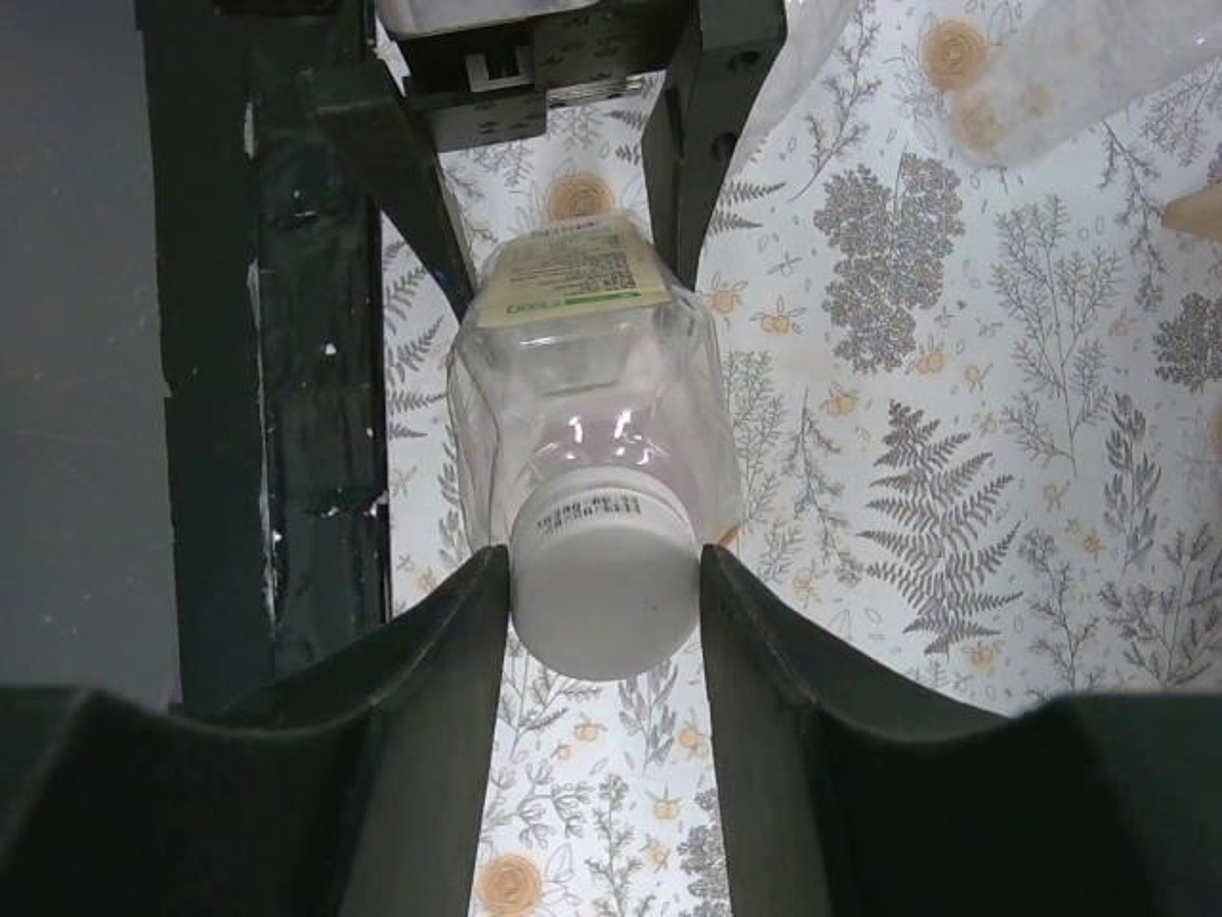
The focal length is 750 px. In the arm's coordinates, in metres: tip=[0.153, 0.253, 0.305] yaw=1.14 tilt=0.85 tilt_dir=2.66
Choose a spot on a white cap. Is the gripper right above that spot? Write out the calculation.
White cap: at (602, 610)
Going straight down, the gripper lands at: (604, 563)
Gap right in the picture: about -0.001 m
Gap up in the picture: about -0.008 m
Picture right, in the arm's axes = (cos(yaw), sin(yaw)) = (cos(1.14), sin(1.14)) = (0.418, 0.909)
Picture up, in the arm's axes = (-sin(yaw), cos(yaw)) = (-0.909, 0.418)
Move = gap right * picture right + gap up * picture up = -0.001 * (0.418, 0.909) + (-0.008) * (-0.909, 0.418) = (0.007, -0.004) m
Target = tip + move = (0.153, 0.253) + (0.007, -0.004) = (0.160, 0.249) m
Distance to move = sqrt(0.007^2 + (-0.004)^2) = 0.008 m
Lined up (within 0.02 m)? 0.008 < 0.02, so yes
